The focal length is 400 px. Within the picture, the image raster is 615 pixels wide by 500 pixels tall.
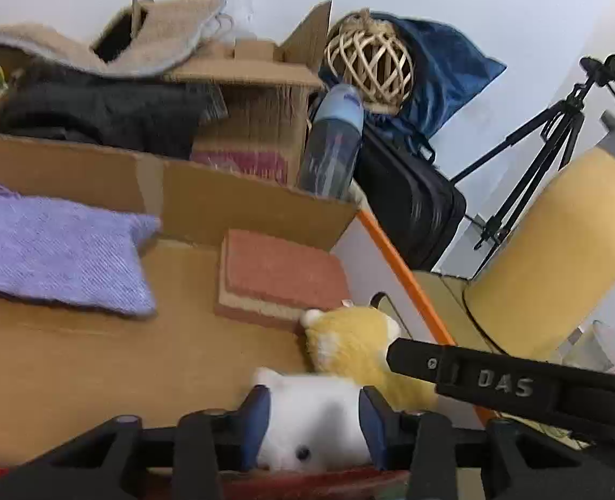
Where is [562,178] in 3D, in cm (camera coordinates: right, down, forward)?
(27.2, -8.5, 36.4)

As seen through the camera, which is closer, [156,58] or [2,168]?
[2,168]

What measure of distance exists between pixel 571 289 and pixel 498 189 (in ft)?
3.375

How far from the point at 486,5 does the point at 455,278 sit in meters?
0.818

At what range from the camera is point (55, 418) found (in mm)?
160

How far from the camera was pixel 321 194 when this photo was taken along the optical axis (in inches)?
19.47

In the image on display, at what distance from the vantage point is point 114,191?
0.877 feet

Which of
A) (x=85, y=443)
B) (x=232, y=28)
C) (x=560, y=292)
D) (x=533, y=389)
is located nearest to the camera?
(x=85, y=443)

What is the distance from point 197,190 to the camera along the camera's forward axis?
0.293m

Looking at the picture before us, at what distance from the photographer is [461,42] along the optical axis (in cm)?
72.1

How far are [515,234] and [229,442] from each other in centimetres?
40.9

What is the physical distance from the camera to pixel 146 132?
1.060 feet

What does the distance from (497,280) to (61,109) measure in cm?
47.0

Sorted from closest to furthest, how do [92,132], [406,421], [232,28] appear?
[406,421]
[92,132]
[232,28]

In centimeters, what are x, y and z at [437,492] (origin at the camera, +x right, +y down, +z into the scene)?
(2.3, 4.2, 5.8)

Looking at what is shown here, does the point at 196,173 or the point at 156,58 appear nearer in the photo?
the point at 196,173

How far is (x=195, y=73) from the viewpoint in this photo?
14.80 inches

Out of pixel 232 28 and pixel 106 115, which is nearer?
pixel 106 115

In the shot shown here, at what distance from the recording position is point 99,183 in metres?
0.260

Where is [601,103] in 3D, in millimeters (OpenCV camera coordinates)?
(1248, -675, 1304)

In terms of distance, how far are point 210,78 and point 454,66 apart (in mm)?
581

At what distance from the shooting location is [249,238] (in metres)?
0.303

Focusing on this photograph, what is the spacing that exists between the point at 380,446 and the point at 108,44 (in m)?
0.628
